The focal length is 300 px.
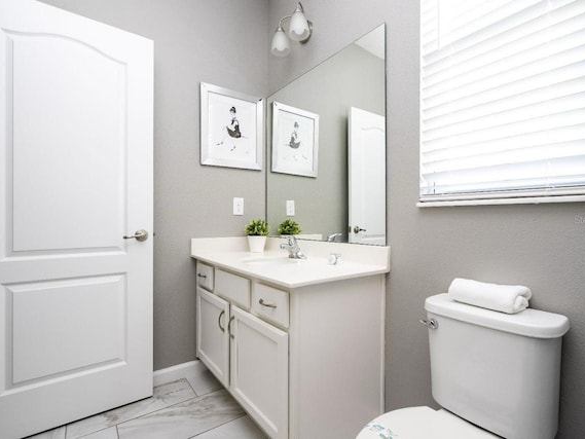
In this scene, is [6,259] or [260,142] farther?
[260,142]

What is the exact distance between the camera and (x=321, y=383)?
109cm

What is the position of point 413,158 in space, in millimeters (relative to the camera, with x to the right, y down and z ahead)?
(501, -250, 1216)

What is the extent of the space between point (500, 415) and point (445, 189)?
0.72 m

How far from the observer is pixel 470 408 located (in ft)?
2.86

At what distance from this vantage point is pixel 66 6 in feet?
4.86

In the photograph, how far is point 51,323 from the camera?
1364 millimetres

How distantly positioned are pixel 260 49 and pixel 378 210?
154 centimetres

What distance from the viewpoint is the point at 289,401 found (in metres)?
1.04

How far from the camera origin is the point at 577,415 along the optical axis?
0.84 metres

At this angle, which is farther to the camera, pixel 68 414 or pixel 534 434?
pixel 68 414

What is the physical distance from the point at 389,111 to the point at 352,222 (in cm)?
54

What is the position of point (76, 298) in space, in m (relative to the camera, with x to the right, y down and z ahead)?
(-1.03, 0.38, 1.41)

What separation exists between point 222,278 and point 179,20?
1.57m

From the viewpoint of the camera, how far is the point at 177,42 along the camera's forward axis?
1.79 m

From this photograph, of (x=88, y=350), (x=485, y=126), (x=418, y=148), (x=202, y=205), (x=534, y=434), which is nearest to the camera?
(x=534, y=434)

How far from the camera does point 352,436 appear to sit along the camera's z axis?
118 centimetres

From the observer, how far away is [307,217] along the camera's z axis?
5.91ft

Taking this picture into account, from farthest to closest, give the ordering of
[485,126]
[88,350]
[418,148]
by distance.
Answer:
[88,350]
[418,148]
[485,126]

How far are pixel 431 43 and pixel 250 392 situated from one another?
63.2 inches

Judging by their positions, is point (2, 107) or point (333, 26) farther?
point (333, 26)

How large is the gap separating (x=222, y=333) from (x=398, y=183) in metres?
1.12

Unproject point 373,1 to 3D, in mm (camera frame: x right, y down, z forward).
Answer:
(379, -1015, 1374)
